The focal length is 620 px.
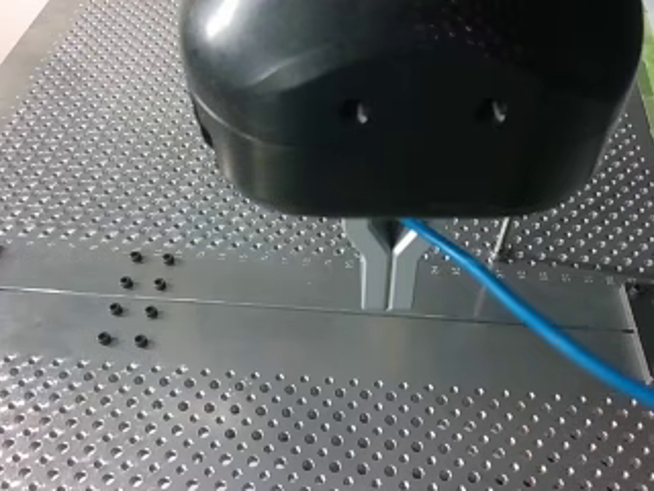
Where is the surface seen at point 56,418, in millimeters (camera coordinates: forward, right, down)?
(473, -205, 131)

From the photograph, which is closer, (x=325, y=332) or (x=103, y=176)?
(x=325, y=332)

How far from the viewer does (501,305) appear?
0.546 m

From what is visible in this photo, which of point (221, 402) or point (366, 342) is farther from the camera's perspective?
point (366, 342)

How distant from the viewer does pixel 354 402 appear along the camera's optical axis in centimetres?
48.3

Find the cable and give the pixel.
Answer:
(554, 332)

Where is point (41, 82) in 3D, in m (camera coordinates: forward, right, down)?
(0.768, -0.344, -0.196)

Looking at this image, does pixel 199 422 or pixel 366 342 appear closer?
pixel 199 422

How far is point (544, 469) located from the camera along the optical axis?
0.449 metres

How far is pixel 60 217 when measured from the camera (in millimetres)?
616

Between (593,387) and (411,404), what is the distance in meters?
0.148

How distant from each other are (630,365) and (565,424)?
0.282 ft

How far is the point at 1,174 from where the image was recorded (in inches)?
25.90

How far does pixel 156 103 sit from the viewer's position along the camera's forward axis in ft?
2.434

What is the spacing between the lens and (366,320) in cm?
53.4

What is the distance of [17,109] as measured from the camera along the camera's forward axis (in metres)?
0.732

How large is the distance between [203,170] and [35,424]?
30.1 centimetres

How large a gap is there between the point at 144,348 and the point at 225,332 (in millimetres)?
67

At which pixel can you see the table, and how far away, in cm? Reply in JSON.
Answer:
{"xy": [105, 185], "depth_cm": 64.8}
